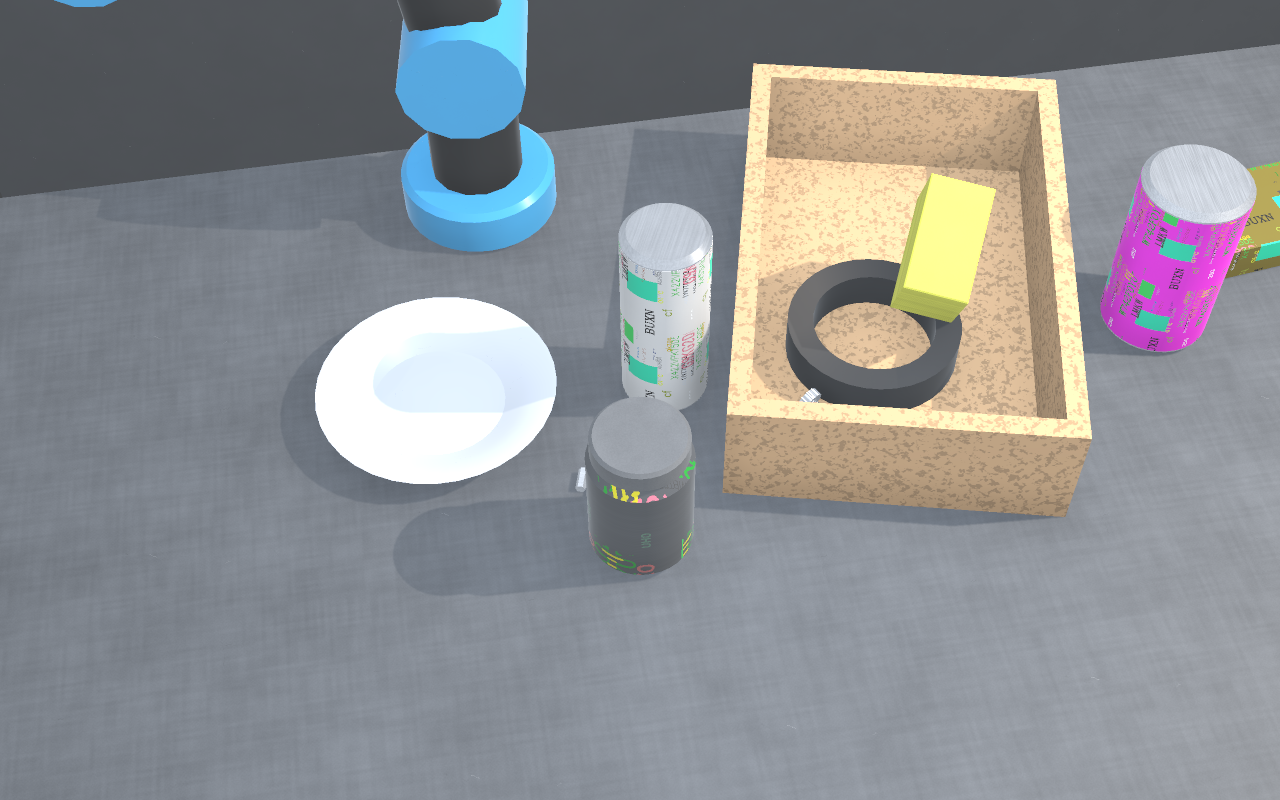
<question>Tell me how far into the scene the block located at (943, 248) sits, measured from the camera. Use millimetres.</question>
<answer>953 millimeters</answer>
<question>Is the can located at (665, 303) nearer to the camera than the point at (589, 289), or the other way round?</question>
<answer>the can located at (665, 303)</answer>
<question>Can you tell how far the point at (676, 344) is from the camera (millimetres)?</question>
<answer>946 millimeters</answer>
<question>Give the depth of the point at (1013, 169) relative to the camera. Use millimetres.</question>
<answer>1125 millimeters</answer>
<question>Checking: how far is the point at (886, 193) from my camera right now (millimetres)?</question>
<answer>1113 millimeters</answer>
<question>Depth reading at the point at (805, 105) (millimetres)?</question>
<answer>1097 millimeters</answer>
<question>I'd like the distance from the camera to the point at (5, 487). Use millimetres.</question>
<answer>968 millimeters</answer>
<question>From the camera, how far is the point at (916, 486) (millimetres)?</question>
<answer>939 millimeters</answer>
